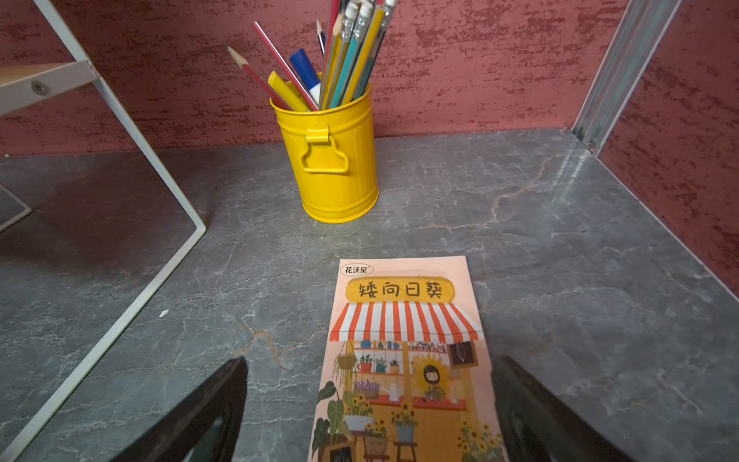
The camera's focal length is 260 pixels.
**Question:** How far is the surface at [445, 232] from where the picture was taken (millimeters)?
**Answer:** roughly 259 mm

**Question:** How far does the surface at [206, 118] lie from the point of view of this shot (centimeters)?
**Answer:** roughly 44.7 cm

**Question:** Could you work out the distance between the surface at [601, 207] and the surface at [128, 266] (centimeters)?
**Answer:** roughly 48.9 cm

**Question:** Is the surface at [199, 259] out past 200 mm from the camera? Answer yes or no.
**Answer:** yes

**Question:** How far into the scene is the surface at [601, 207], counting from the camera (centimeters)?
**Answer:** roughly 26.2 cm

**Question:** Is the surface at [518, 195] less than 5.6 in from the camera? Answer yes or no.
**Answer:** no

